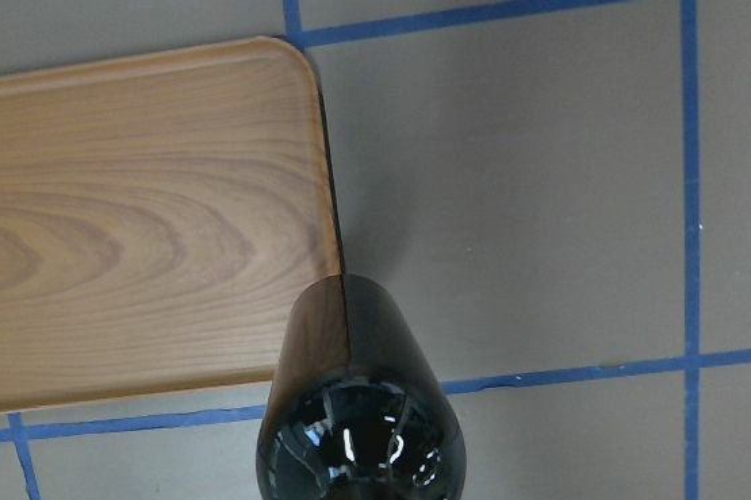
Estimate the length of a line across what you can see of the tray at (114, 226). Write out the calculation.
Real span ≈ 22.3 cm
Edge pixels: (89, 64), (132, 394)
Apparent span = √((132 − 89)² + (394 − 64)²) = 333 px
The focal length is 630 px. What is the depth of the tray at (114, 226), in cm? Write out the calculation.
Depth = focal length × real span ÷ apparent span = 630 × 22.3 ÷ 333 = 42.2 cm
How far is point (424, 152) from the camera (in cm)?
40.6
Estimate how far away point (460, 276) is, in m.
0.424
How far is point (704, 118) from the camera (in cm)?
39.5
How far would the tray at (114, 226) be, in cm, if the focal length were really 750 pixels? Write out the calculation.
Depth = focal length × real span ÷ apparent span = 750 × 22.3 ÷ 333 = 50.2 cm
